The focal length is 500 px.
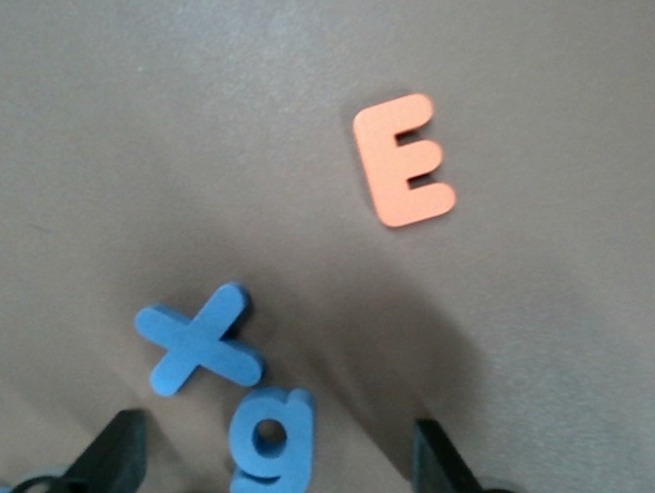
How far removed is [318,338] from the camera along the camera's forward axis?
0.470 feet

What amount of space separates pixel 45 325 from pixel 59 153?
51 millimetres

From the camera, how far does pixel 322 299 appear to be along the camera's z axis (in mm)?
142

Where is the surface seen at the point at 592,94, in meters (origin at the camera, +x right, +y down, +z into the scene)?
(0.070, -0.040, 0.134)

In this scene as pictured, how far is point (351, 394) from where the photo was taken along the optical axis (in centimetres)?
14.5

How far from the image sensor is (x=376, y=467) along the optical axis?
0.147 meters

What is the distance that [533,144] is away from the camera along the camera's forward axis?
0.446ft

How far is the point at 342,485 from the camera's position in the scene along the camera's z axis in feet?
0.486

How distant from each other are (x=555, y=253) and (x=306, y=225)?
0.069 m

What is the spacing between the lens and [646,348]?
0.141 m

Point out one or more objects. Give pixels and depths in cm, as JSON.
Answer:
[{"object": "orange letter", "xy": [405, 161], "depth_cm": 13.0}]

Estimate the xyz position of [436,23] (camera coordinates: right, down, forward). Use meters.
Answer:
(0.029, -0.059, 0.133)

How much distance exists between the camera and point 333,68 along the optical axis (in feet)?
0.443

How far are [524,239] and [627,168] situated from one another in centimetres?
3.3
